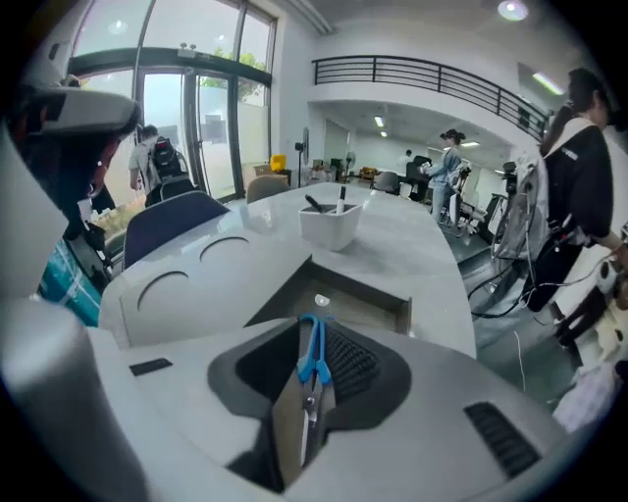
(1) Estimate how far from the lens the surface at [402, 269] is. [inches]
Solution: 10.6in
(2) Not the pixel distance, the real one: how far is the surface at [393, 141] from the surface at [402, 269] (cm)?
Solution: 732.4cm
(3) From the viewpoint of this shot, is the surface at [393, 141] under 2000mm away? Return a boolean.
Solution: false
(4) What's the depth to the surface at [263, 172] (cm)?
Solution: 245.8cm
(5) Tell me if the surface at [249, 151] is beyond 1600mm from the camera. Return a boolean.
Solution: true
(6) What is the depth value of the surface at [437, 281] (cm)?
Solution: 24.0cm
